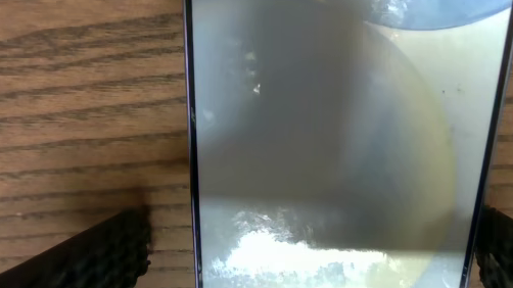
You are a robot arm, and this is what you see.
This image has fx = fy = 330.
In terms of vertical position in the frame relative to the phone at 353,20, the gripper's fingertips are further down.
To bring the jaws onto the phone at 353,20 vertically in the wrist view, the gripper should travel 5.8 cm up.
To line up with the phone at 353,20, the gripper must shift right.
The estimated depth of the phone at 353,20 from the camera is 7.4 cm.
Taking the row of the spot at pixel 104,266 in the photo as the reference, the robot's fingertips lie above it.
